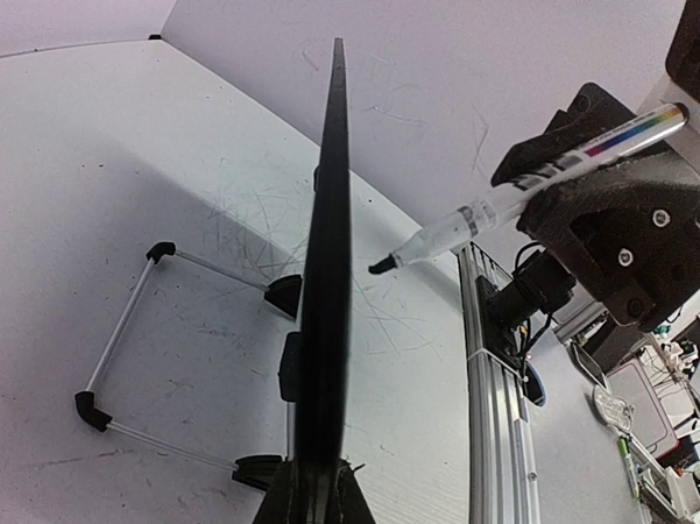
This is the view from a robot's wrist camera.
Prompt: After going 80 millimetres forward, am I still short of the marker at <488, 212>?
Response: No

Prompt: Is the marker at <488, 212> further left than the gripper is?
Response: No

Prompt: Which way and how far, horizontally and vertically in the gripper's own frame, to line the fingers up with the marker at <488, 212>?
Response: Right 46 millimetres / up 59 millimetres

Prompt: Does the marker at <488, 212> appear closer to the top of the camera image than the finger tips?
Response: Yes

